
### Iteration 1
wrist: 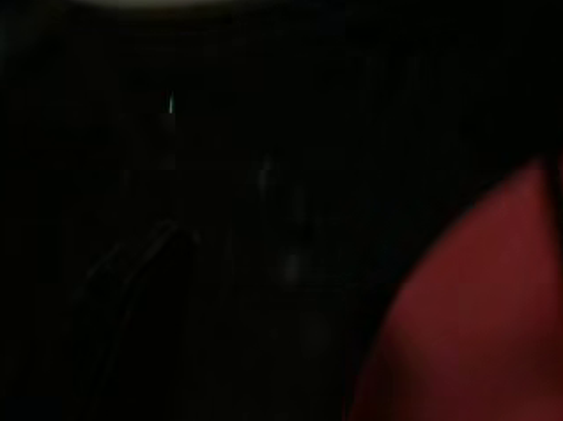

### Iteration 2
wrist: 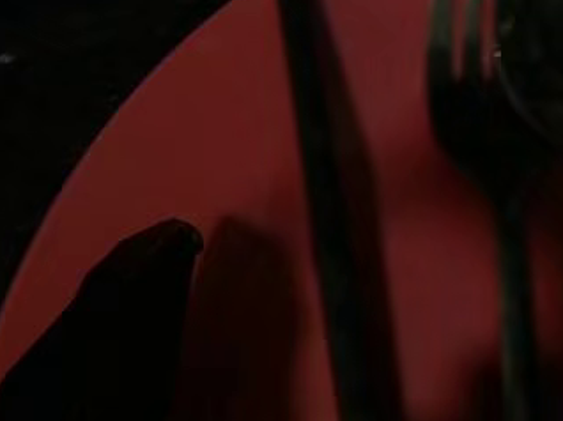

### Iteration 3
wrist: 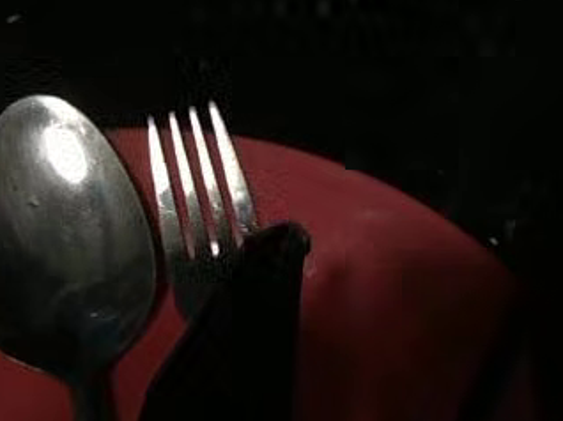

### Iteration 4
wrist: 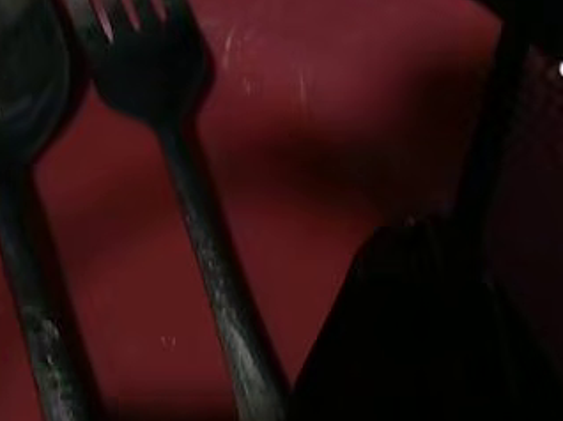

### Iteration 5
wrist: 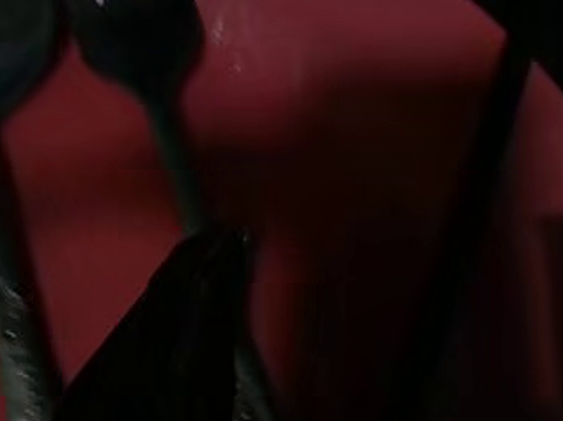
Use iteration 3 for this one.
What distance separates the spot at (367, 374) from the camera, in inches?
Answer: Seen from the camera, the spot at (367, 374) lies at a depth of 6 in.
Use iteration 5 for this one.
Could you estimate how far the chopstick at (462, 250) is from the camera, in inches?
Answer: The chopstick at (462, 250) appears at a camera distance of 5 in.
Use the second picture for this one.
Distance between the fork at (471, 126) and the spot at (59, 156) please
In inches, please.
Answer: The estimated distance from the spot at (59, 156) to the fork at (471, 126) is 3 in.
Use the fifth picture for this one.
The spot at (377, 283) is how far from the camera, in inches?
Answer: From the look of it, the spot at (377, 283) is 5 in from the camera.
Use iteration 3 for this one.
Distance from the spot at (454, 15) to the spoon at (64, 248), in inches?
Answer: The actual distance between the spoon at (64, 248) and the spot at (454, 15) is close to 6 in.
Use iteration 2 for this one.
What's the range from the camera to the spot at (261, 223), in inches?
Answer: The camera's distance to the spot at (261, 223) comes out to 4 in.
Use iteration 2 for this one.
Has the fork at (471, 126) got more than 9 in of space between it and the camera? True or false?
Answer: false
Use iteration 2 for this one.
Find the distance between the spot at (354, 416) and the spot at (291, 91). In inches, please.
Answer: The distance from the spot at (354, 416) to the spot at (291, 91) is 2 in.
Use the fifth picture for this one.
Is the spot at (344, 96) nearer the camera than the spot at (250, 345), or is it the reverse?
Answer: In the comparison between the spot at (344, 96) and the spot at (250, 345), the closer to the camera is the spot at (250, 345).
